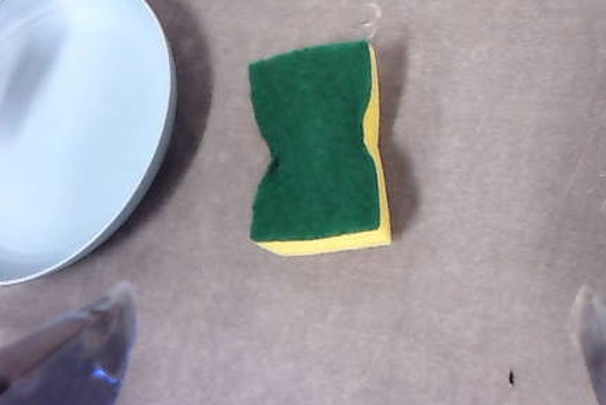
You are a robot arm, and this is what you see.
- Relative to my gripper, is the plate at (16, 184) on the left or the right?
- Left.
- Figure out the distance from the fingertips to the sponge at (322, 191). Answer in cm. A rough figure will do.
- 17 centimetres.
- Quick check: fingertips to the plate at (16, 184), along the approach axis, how far? Answer in cm. A rough figure will do.
- 27 centimetres.
